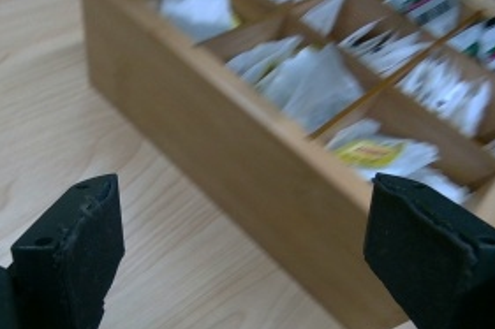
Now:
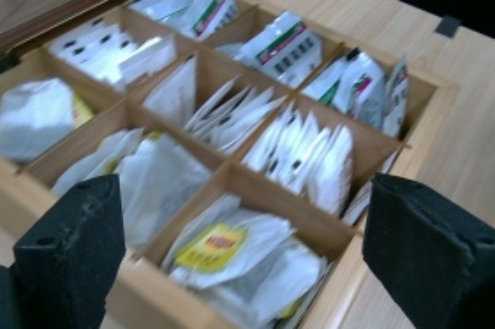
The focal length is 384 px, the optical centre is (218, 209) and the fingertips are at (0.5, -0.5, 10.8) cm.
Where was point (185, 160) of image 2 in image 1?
[341, 76]
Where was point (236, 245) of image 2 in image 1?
[393, 153]
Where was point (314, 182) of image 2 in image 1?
[460, 119]
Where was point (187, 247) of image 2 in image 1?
[339, 150]
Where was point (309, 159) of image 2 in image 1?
[454, 99]
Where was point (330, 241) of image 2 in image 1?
[473, 174]
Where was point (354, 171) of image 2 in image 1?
[484, 126]
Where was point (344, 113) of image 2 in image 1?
[484, 69]
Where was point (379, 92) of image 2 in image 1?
out of view
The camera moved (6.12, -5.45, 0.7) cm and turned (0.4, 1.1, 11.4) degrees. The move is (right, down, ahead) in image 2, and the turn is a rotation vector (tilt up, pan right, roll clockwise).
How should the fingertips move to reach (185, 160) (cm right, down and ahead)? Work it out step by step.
Same point in image 1: (341, 76)
Lens distortion: small
Corrected for the turn = (341, 76) rotated by (-0.4, -1.1, -11.4) degrees = (305, 59)
Disparity in x = 305 - 185 = 120 px
Pixels from centre = 305 - 218 = 87 px
Depth = (focal length × move right - pixels from centre × move ahead) / disparity = (384 × 6.12 - 87 × 0.7) / 120 = (2350.08 - 60.9) / 120 = 2289.18 / 120 = 19.1 cm
Right of the camera = (x - centre x) × depth / focal length = (185 - 218) × 19.1 / 384 = -1.6 cm
Down from the camera = (y - centre y) × depth / focal length = (160 - 209) × 19.1 / 384 = -2.4 cm
From the fingertips = (right, down, depth) - fingertips = (-1.6, -2.4, 19.1) - (0.5, -0.5, 10.8) = (-2.1, -1.9, 8.3) cm
Between the fingers? no
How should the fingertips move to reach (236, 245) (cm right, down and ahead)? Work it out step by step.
Same point in image 1: (393, 153)
Lens distortion: small
Corrected for the turn = (393, 153) rotated by (-0.4, -1.1, -11.4) degrees = (370, 124)
Disparity in x = 370 - 236 = 134 px
Pixels from centre = 370 - 218 = 152 px
Depth = (focal length × move right - pixels from centre × move ahead) / disparity = (384 × 6.12 - 152 × 0.7) / 134 = (2350.08 - 106.4) / 134 = 2243.68 / 134 = 16.7 cm
Right of the camera = (x - centre x) × depth / focal length = (236 - 218) × 16.7 / 384 = 0.8 cm
Down from the camera = (y - centre y) × depth / focal length = (245 - 209) × 16.7 / 384 = 1.6 cm
From the fingertips = (right, down, depth) - fingertips = (0.8, 1.6, 16.7) - (0.5, -0.5, 10.8) = (0.3, 2.1, 5.9) cm
Between the fingers? no
